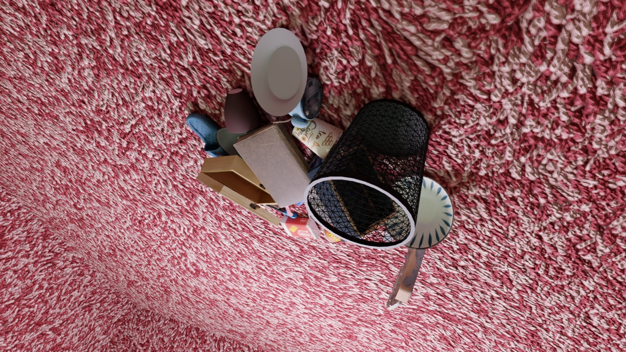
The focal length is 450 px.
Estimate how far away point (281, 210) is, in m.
1.415
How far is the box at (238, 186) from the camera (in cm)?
126.1
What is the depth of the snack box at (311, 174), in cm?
119.5
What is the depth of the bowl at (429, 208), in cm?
108.2
